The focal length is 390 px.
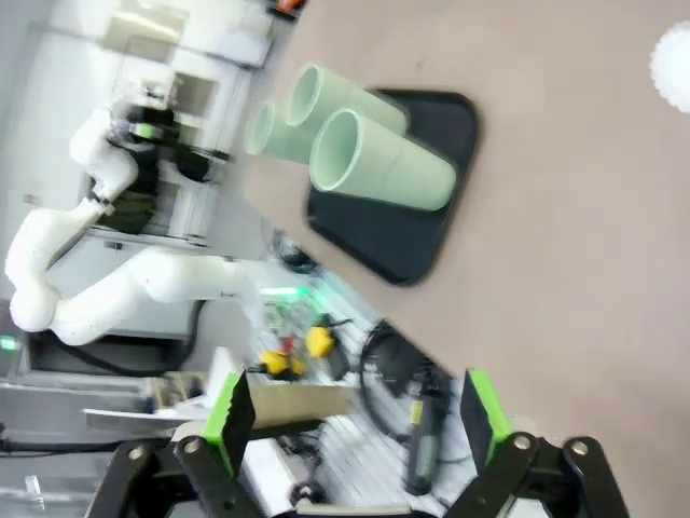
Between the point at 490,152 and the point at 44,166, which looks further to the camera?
the point at 44,166

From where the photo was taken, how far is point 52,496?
2020 millimetres

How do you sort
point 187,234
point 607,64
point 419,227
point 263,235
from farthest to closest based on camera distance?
1. point 187,234
2. point 263,235
3. point 419,227
4. point 607,64

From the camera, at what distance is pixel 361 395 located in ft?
2.491

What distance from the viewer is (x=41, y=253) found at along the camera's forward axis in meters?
0.720

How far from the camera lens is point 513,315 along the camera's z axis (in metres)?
0.379

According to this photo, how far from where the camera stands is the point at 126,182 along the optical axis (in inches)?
33.75

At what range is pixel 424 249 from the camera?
1.604ft

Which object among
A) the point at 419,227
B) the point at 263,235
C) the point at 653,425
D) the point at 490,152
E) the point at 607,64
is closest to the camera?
the point at 653,425

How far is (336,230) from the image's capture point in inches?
25.53

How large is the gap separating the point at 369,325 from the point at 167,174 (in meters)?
3.760

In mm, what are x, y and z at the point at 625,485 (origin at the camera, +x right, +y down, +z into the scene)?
(250, 187, 249)

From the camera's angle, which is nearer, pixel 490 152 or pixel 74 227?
pixel 490 152

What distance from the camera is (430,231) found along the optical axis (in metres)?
0.483

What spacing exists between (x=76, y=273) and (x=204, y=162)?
1885 millimetres

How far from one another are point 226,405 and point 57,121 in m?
4.416

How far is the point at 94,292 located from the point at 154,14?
12.477 feet

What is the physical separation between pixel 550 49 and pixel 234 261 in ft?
2.663

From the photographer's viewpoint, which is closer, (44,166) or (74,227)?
(74,227)

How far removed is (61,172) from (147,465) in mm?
4442

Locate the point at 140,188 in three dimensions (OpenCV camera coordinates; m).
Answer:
(-2.042, -0.862, 3.457)

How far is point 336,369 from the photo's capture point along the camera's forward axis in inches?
32.67

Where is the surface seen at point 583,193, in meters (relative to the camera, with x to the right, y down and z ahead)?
(0.229, -0.079, 0.325)
